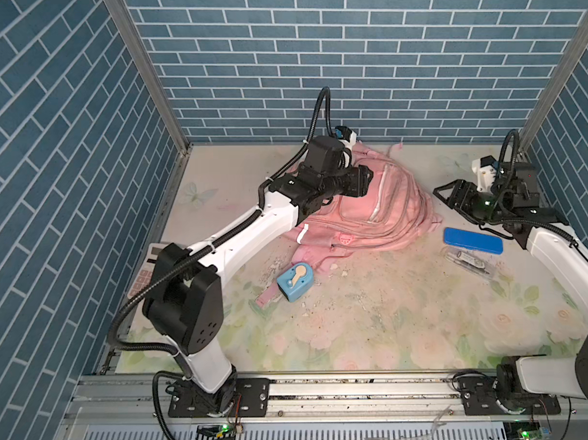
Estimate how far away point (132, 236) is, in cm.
98.0
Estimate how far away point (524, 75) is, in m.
1.07
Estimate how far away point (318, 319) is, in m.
0.86
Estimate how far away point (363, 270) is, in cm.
94.3
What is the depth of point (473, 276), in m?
0.93
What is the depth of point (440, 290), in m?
0.91
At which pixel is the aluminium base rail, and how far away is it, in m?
(389, 416), 0.736 m
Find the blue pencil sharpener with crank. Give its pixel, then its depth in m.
(297, 279), 0.847 m
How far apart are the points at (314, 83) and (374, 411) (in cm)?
85.7
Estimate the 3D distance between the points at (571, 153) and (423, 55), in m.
0.51
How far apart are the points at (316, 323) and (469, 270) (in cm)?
41.9
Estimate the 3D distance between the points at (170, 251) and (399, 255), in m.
0.64
